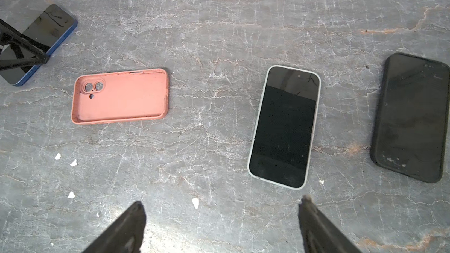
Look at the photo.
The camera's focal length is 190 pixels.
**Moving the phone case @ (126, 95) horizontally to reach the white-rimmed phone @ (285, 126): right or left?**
Right.

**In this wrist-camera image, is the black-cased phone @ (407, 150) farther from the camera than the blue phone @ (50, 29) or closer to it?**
Closer.

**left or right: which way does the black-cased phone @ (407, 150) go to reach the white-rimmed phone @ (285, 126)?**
Left.

